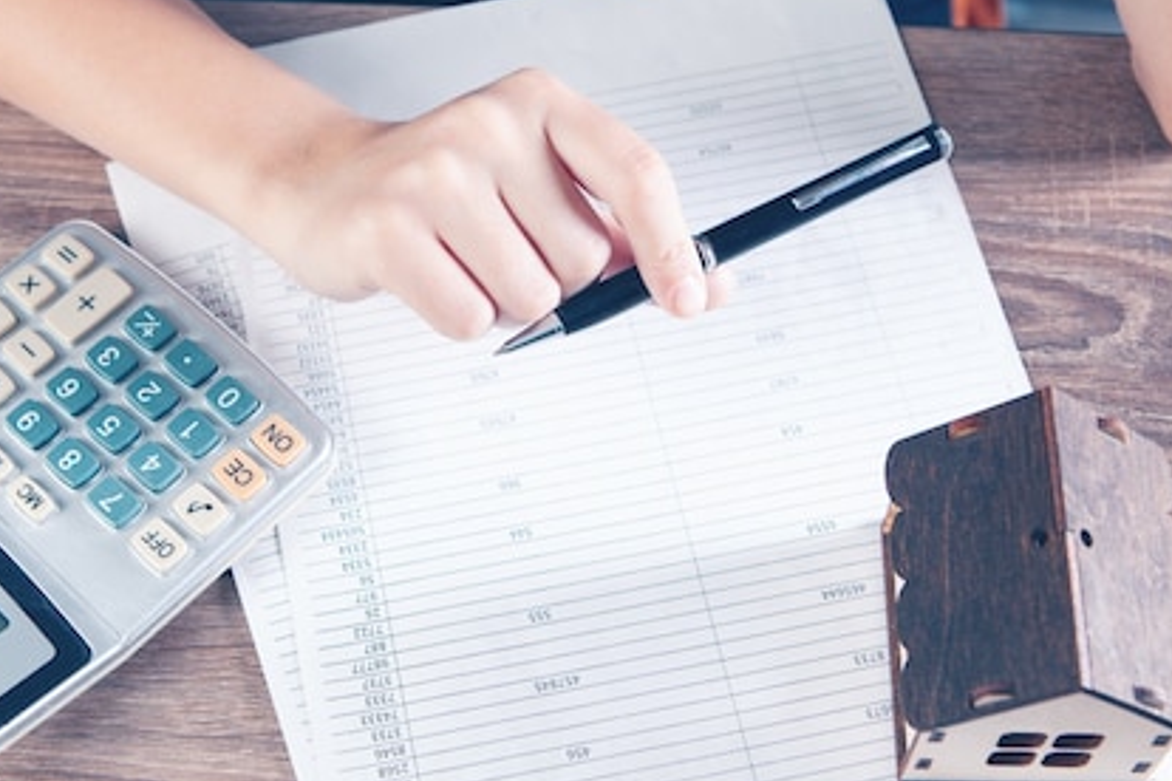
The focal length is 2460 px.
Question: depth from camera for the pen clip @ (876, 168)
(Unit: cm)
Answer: Around 66 cm.

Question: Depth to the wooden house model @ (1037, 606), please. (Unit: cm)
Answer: 57 cm, roughly.

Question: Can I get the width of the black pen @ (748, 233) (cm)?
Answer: About 1 cm across.

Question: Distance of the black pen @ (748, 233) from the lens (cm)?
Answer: About 66 cm.

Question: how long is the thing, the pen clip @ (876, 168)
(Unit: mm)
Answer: That's around 45 mm.

